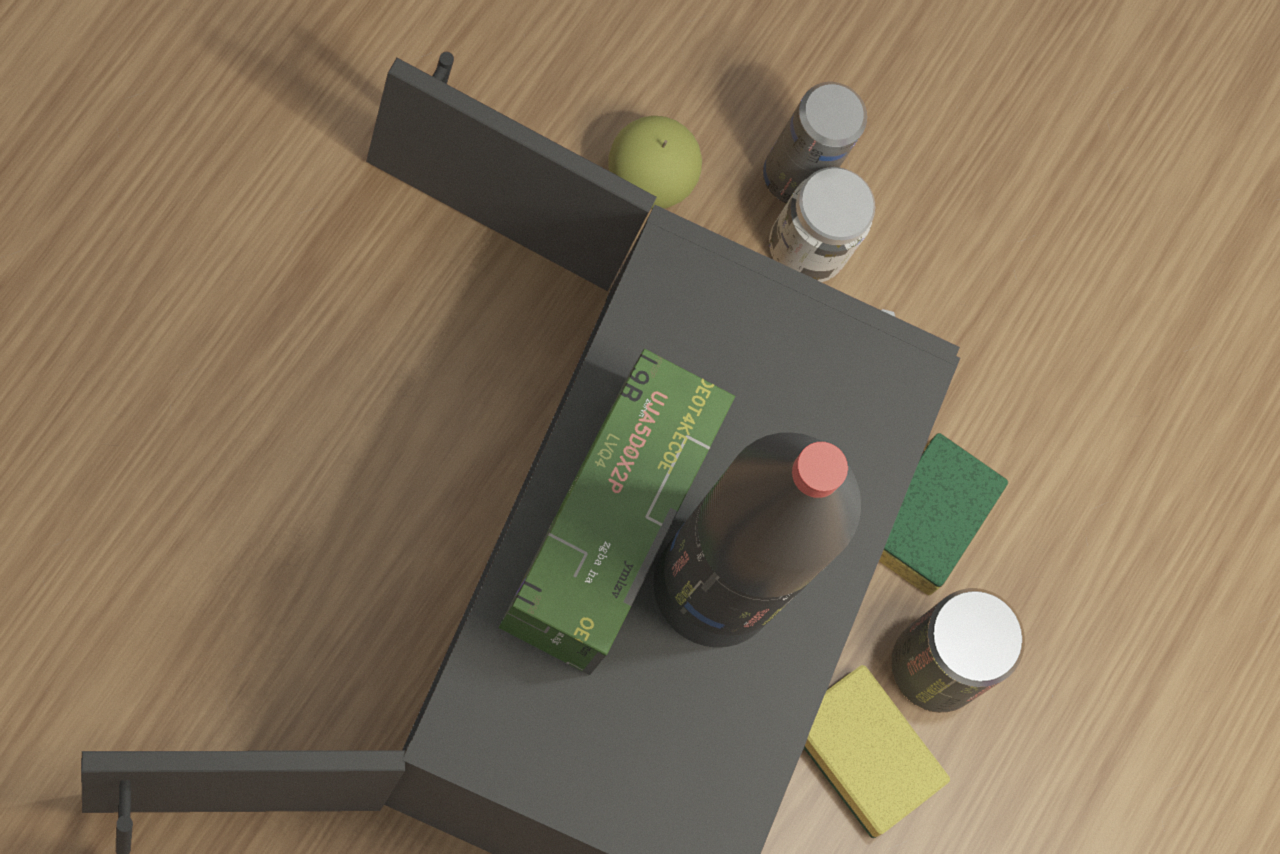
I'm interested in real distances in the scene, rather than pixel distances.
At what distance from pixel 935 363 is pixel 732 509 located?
363mm

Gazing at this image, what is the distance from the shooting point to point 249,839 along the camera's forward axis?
6.740 ft

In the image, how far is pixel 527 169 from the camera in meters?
2.086

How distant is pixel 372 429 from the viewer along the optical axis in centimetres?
215.7

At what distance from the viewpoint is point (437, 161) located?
7.051ft

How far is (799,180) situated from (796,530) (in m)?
0.556

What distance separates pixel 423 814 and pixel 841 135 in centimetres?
59.5

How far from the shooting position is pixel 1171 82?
7.764ft

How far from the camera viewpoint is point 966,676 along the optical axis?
6.796 ft

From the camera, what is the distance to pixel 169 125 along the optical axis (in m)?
2.197

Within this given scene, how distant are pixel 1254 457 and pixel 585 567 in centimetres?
65.9

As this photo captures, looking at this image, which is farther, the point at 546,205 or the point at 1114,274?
the point at 1114,274

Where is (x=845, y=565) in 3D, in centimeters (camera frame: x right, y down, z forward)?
(14.5, 9.8, 200.5)

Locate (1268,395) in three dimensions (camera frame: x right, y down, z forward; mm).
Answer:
(508, -25, 2301)

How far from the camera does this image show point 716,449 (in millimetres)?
2012

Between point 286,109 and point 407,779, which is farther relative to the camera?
point 286,109

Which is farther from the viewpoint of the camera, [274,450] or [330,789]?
[274,450]
